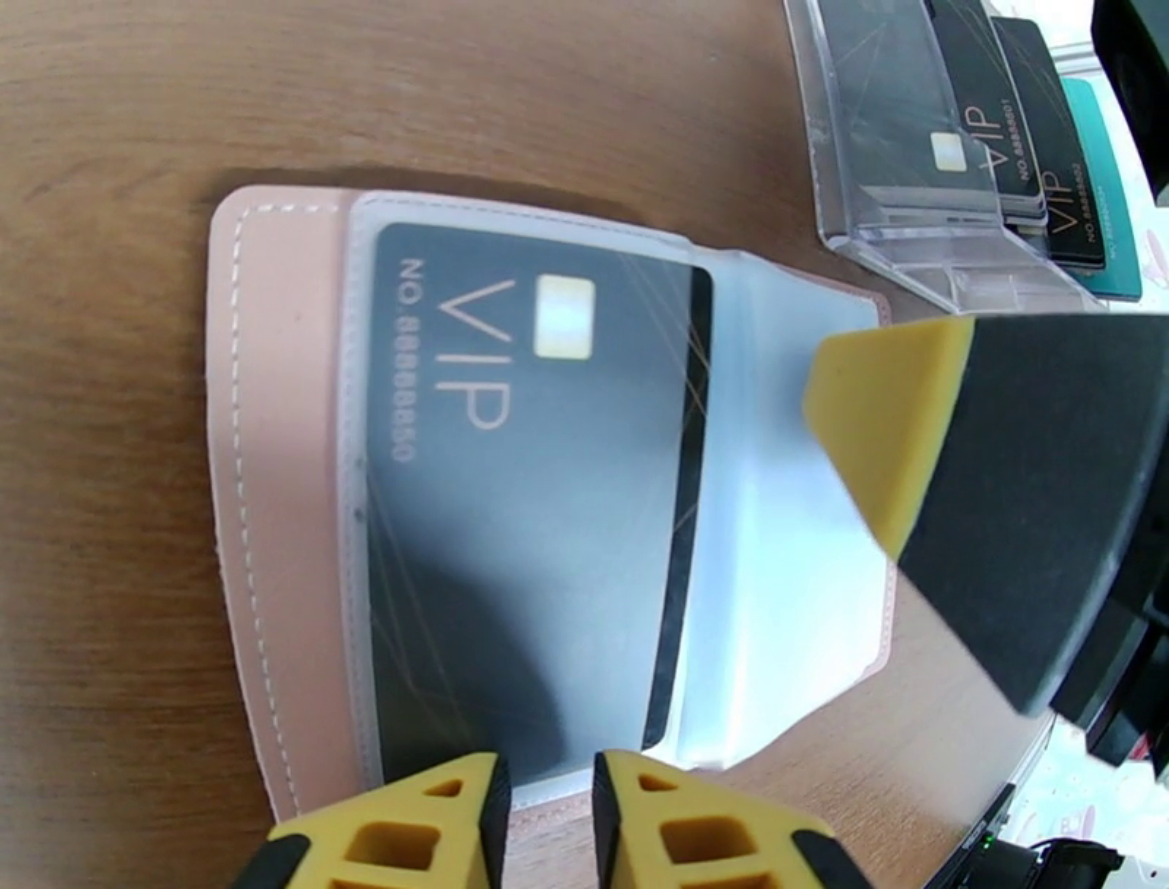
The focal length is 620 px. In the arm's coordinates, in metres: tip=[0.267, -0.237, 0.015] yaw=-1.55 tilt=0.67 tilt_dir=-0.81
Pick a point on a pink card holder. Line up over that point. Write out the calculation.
Pink card holder: pixel (278, 483)
Going straight down, the gripper lands at: (557, 749)
Gap right in the picture ~ -0.041 m
Gap up in the picture ~ 0.046 m
Picture right, in the arm's axes = (cos(yaw), sin(yaw)) = (cos(-1.55), sin(-1.55)) = (0.021, -1.000)
Picture up, in the arm's axes = (-sin(yaw), cos(yaw)) = (1.000, 0.021)
Move = gap right * picture right + gap up * picture up = -0.041 * (0.021, -1.000) + 0.046 * (1.000, 0.021) = (0.045, 0.042) m
New position = tip + move = (0.267, -0.237) + (0.045, 0.042) = (0.312, -0.195) m
Distance to move = sqrt(0.045**2 + 0.042**2) = 0.062 m
Lined up already (within 0.02 m)? 0.062 >= 0.02, so no
